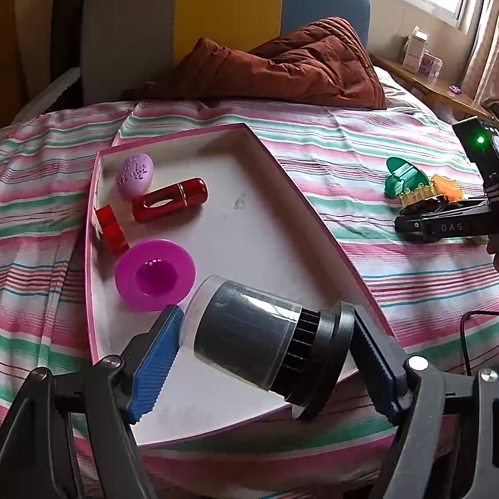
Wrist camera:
Prompt: If you measured from the camera, would the lilac egg at 136,176 or the magenta flanged cup at 155,274 be closer?
Response: the magenta flanged cup

Prompt: Does the width of the red metallic cylinder at 170,206 exceed 0.06 metres? Reply YES or NO.
Response: NO

Prompt: As seen in the photo, which lies farther from the camera: the small red block at 111,228 or the pink-rimmed tray at 305,208?
Response: the pink-rimmed tray

Prompt: Which sits in front relative to the camera, the red metallic cylinder at 170,206 or the grey cylindrical jar at 245,336?
Response: the grey cylindrical jar

